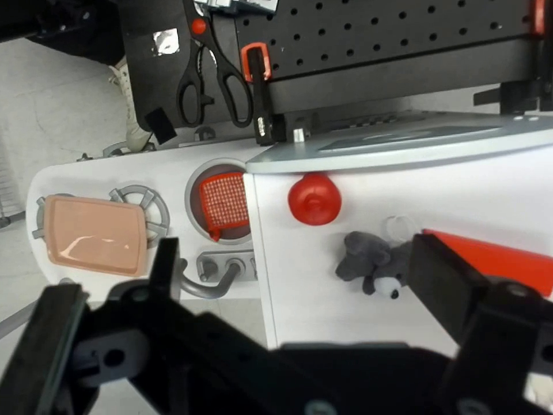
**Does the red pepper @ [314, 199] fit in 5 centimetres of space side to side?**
Yep

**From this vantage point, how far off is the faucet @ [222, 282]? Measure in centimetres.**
About 69.7 centimetres

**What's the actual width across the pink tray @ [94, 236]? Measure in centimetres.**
About 15.0 centimetres

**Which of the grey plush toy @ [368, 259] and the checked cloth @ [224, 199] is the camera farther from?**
The checked cloth

